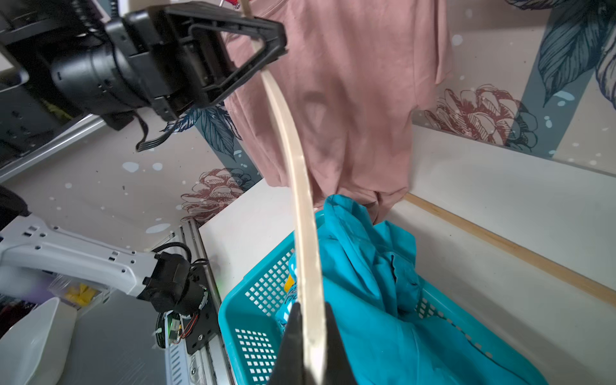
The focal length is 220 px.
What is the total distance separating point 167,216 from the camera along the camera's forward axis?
71.1 centimetres

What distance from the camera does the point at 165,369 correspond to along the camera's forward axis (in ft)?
1.442

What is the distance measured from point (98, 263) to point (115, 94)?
0.315m

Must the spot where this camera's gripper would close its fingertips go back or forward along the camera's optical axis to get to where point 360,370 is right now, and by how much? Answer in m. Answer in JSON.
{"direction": "forward", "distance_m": 0.096}

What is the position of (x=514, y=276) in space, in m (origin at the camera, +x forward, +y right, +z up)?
(0.345, 0.329, -0.129)

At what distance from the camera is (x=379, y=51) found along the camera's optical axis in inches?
14.79

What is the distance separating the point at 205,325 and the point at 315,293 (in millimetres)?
511

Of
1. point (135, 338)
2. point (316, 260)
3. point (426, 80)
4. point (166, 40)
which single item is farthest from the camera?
point (135, 338)

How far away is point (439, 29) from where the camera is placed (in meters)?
0.343

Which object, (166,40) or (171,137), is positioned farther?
(171,137)

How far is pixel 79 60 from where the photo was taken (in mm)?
184

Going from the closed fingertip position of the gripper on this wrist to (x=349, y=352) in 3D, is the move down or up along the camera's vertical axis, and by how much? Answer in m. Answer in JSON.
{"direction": "down", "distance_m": 0.086}

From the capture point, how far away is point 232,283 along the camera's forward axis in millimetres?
525

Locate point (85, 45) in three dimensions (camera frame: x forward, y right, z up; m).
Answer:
(0.182, -0.189, 0.114)

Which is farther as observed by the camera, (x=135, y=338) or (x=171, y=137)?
(x=171, y=137)

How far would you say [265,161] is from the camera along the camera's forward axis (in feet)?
1.678

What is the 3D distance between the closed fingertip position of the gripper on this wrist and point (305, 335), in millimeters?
29

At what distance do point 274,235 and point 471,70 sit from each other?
2.028 feet

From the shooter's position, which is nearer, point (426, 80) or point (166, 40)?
point (166, 40)

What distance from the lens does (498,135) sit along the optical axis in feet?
1.773

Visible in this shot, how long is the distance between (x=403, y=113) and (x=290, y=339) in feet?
1.425

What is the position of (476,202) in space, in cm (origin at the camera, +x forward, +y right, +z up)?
(44.4, 34.5, -2.5)

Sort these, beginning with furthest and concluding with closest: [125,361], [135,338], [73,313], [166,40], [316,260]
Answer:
[73,313] → [135,338] → [125,361] → [166,40] → [316,260]

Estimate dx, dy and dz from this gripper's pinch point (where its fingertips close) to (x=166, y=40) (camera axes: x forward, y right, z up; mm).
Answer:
(55, -100, 147)

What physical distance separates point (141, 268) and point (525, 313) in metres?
0.634

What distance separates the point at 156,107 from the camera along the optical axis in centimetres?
16.7

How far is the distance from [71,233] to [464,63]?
870 mm
